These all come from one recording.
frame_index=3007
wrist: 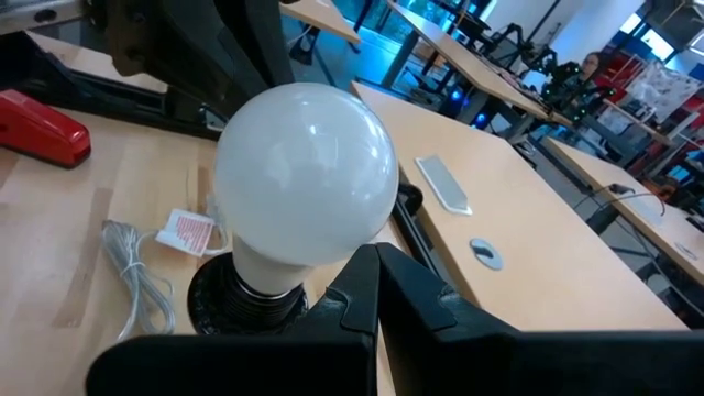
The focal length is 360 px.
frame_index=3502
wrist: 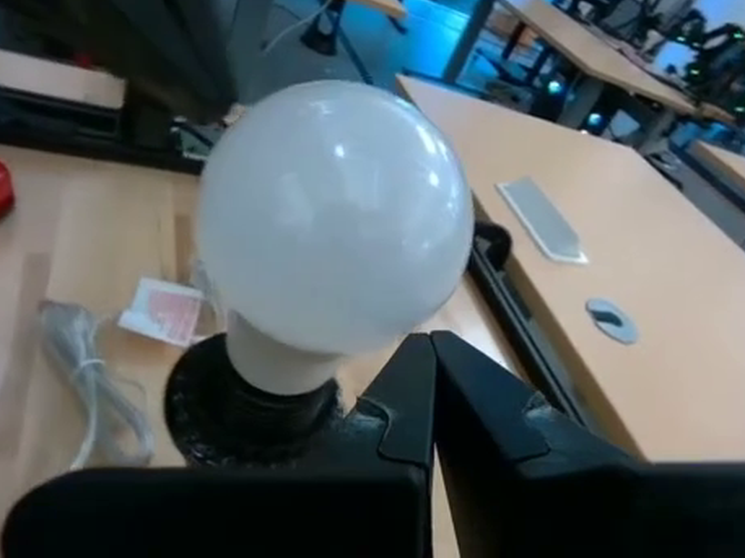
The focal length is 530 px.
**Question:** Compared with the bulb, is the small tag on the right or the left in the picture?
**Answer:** left

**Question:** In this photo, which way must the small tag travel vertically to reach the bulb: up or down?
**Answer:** up

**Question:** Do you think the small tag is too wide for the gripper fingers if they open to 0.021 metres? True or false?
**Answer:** true

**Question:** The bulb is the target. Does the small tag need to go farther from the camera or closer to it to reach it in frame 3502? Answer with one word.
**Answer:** closer

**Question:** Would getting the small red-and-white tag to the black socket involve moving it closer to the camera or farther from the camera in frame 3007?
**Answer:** closer

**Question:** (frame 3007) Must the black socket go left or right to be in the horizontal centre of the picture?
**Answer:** right

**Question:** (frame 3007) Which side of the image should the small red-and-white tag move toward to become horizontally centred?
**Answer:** right

